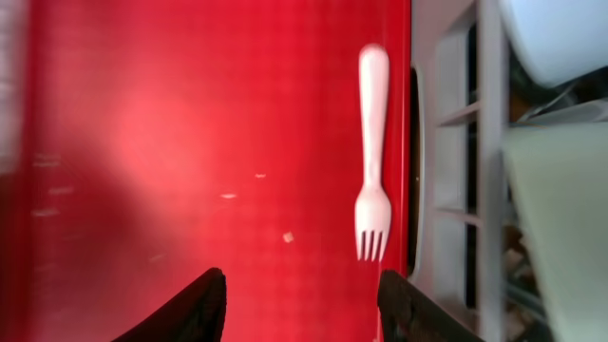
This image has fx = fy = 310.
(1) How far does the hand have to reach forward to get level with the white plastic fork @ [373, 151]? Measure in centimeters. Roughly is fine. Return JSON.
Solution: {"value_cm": 14}
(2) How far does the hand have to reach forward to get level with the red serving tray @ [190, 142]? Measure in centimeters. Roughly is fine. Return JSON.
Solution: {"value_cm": 16}
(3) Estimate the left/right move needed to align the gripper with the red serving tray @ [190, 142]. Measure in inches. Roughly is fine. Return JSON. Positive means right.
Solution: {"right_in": -3}
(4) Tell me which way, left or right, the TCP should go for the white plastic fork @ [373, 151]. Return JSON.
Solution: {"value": "right"}
